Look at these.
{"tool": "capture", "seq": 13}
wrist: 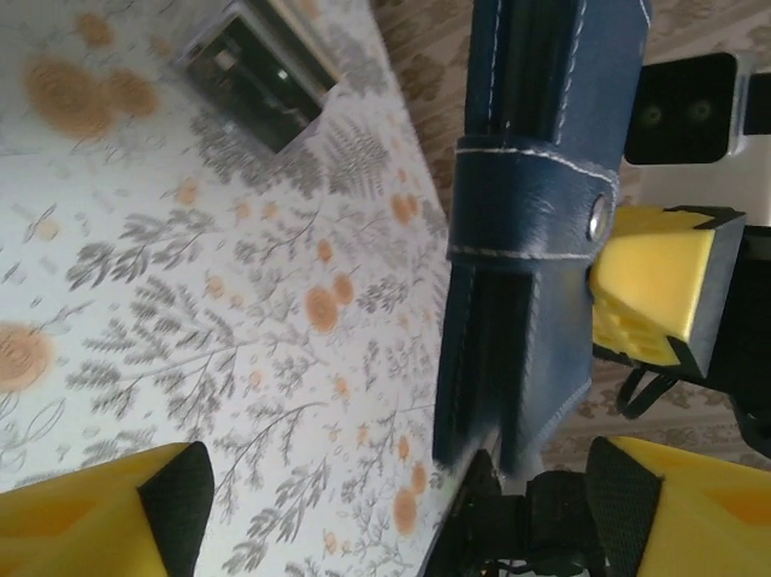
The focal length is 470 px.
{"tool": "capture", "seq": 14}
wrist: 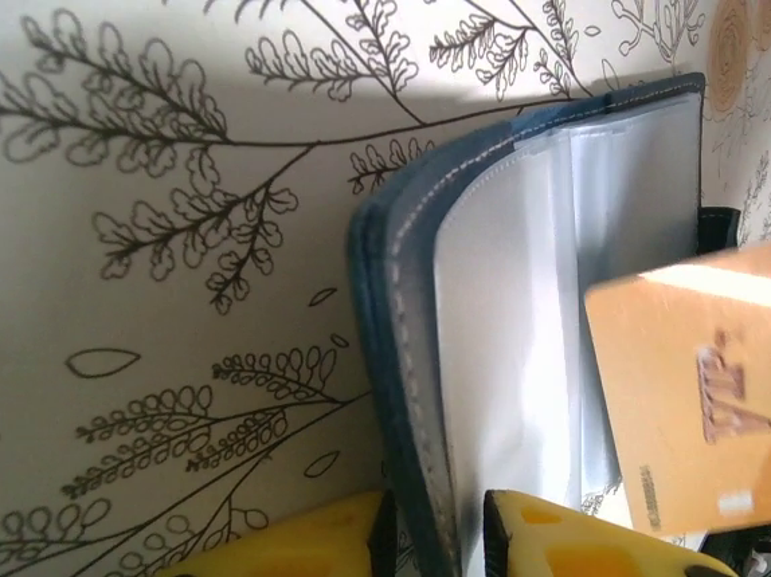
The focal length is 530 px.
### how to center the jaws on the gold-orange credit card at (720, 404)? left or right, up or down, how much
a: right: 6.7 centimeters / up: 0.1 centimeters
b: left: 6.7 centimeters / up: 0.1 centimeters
a

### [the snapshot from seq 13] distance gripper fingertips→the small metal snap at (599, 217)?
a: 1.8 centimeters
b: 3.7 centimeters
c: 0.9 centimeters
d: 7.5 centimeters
d

